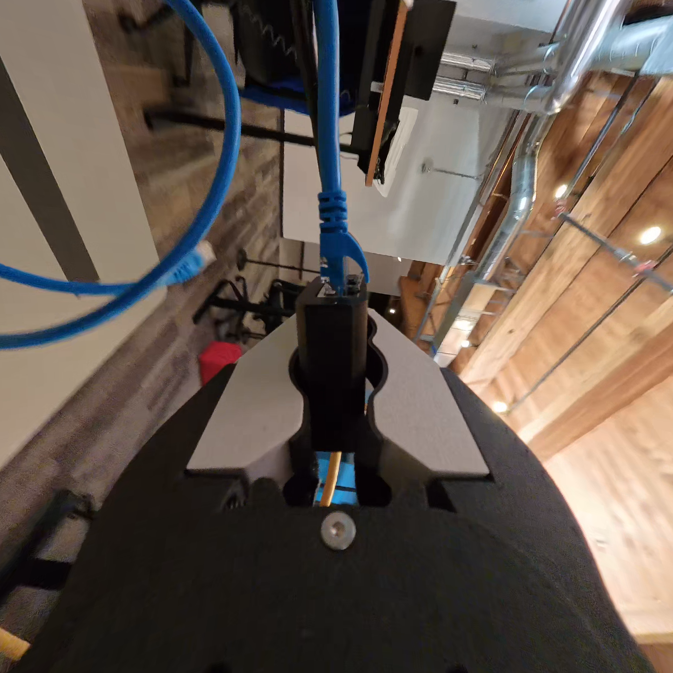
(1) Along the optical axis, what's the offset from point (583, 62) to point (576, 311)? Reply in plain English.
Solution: 81 cm behind.
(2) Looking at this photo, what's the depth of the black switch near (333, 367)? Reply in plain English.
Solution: 8 cm, roughly.
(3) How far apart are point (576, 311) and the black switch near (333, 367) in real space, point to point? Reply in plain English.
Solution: I'd say 364 cm.
